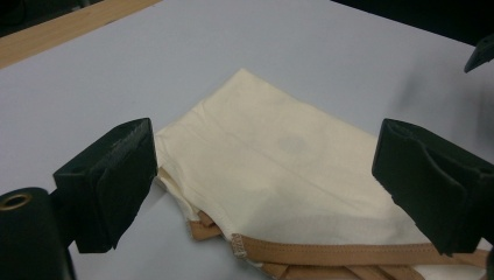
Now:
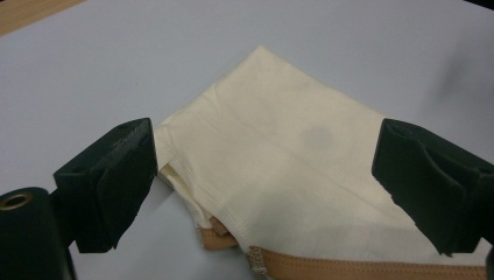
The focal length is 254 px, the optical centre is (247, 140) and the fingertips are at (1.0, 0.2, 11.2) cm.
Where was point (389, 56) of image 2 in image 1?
[356, 75]
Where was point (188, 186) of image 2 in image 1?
[179, 186]
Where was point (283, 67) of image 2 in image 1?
[262, 85]
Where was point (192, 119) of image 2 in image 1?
[183, 130]
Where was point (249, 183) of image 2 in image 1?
[232, 182]
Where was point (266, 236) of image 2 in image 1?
[246, 225]
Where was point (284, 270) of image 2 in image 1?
[262, 253]
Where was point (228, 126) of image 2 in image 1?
[214, 136]
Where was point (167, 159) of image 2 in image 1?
[160, 163]
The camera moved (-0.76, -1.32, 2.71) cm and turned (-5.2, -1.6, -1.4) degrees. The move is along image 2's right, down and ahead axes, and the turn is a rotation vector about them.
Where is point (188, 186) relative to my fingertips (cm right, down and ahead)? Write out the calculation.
Match in image 1: (179, 186)
Lens distortion: small
Without the rotation = (179, 186) rotated by (5.2, 1.6, 1.4) degrees = (187, 161)
Disparity in y = 161 - 186 = -25 px
Pixels from centre = 161 - 140 = 21 px
Depth = (focal length * move down - pixels from centre * move ahead) / disparity = (254 * (-1.32) - 21 * 2.71) / (-25) = (-335.28 - 56.91) / (-25) = -392.19 / (-25) = 15.7 cm
Right of the camera = (x - centre x) * depth / focal length = (188 - 247) * 15.7 / 254 = -3.6 cm
Down from the camera = (y - centre y) * depth / focal length = (186 - 140) * 15.7 / 254 = 2.8 cm
From the fingertips = (right, down, depth) - fingertips = (-3.6, 2.8, 15.7) - (1.0, 0.2, 11.2) = (-4.6, 2.6, 4.5) cm
Would the fingertips close on that exact spot? no
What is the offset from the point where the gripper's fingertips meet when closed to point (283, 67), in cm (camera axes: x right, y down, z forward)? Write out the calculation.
Match in image 1: (262, 85)
Lens distortion: small
Without the rotation = (262, 85) rotated by (5.2, 1.6, 1.4) degrees = (271, 61)
Disparity in x = 271 - 283 = -12 px
Pixels from centre = 271 - 247 = 24 px
Depth = (focal length * move right - pixels from centre * move ahead) / disparity = (254 * (-0.76) - 24 * 2.71) / (-12) = (-193.04 - 65.04) / (-12) = -258.08 / (-12) = 21.5 cm
Right of the camera = (x - centre x) * depth / focal length = (283 - 247) * 21.5 / 254 = 3.0 cm
Down from the camera = (y - centre y) * depth / focal length = (67 - 140) * 21.5 / 254 = -6.2 cm
From the fingertips = (right, down, depth) - fingertips = (3.0, -6.2, 21.5) - (1.0, 0.2, 11.2) = (2.0, -6.4, 10.3) cm
Would the fingertips close on that exact spot? no
